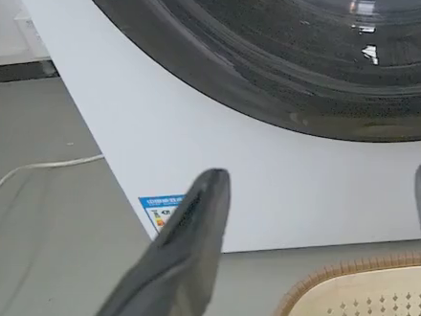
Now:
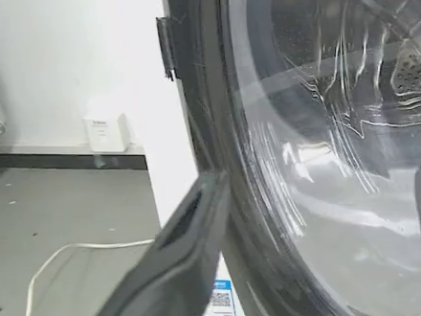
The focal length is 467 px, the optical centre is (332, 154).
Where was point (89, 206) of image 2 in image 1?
[42, 120]
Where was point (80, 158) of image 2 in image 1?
[26, 67]
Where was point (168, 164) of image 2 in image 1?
[77, 52]
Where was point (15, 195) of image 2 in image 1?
out of view
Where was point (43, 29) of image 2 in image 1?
out of view
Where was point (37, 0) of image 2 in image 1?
out of view
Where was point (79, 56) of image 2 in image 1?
out of view
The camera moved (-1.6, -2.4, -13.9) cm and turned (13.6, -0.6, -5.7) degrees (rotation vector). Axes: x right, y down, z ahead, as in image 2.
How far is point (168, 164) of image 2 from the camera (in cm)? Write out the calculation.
Match in image 1: (77, 52)
Lens distortion: small
Corrected for the turn = (77, 52) rotated by (-13.6, 0.6, 5.7) degrees = (96, 141)
Parallax in x = 96 − 168 = -72 px
Pixels from centre = 96 − 332 = -236 px
Depth = (focal length × move right − pixels from centre × move ahead) ÷ parallax = (467 × (-1.6) − (-236) × (-13.9)) ÷ (-72) = (-747.2 − 3280.4) ÷ (-72) = -4027.6 ÷ (-72) = 55.9 cm
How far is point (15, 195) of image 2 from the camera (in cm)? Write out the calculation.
Match in image 1: out of view, so can't triangulate
Depth by eye ≈ 114.4 cm
